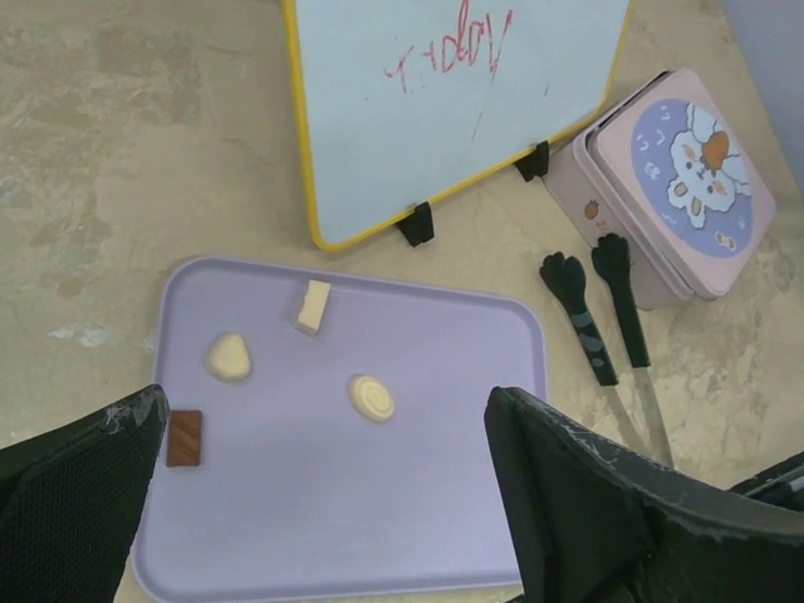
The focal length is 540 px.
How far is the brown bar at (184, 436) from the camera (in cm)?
33.0
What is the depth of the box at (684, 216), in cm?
48.9
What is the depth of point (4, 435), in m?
0.314
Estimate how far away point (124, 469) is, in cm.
12.1
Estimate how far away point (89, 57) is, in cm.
38.7
